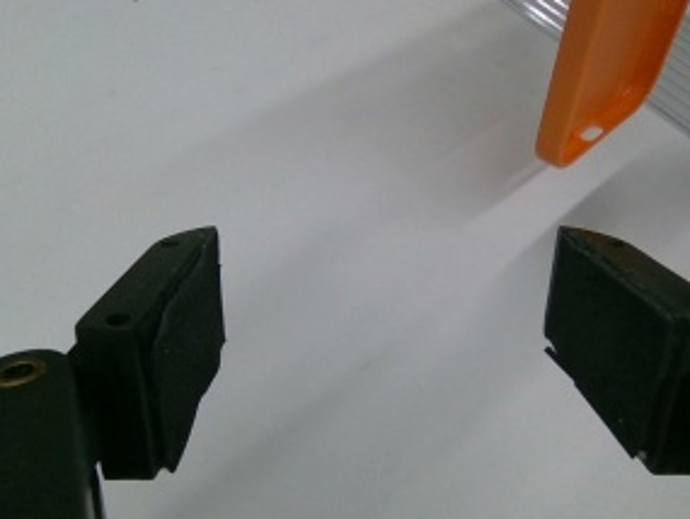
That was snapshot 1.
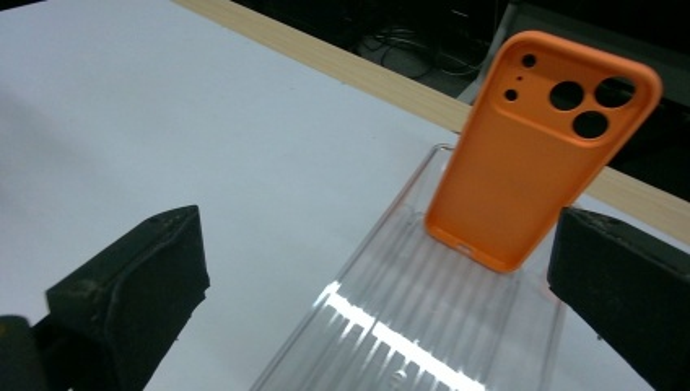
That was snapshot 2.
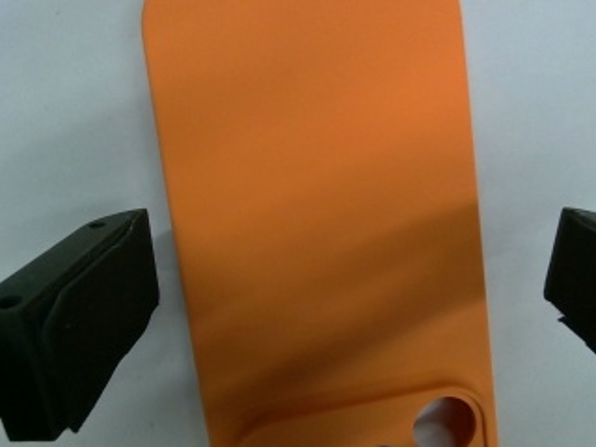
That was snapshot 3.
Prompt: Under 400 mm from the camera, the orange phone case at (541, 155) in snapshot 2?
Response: yes

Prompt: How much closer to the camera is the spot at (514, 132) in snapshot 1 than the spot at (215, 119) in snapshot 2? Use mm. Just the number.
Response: 67

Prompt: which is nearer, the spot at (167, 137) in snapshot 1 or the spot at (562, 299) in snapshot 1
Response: spot at (562, 299) in snapshot 1

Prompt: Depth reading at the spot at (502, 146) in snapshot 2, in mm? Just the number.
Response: 212

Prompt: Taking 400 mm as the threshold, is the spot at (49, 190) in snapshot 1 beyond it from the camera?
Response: no

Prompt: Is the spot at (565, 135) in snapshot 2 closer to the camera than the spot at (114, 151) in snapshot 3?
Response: no

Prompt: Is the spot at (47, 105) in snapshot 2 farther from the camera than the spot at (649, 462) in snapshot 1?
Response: yes

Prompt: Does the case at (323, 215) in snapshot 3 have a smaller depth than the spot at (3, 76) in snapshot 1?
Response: yes

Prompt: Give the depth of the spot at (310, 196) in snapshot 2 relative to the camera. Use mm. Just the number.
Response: 296

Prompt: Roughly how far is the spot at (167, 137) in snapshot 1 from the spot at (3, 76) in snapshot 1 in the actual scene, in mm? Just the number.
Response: 96

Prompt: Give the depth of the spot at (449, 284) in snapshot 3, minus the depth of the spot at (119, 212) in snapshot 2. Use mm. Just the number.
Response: -165

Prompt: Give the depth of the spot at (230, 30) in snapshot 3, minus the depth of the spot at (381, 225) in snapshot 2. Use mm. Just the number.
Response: -180

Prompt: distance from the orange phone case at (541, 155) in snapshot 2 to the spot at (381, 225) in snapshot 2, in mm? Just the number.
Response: 119

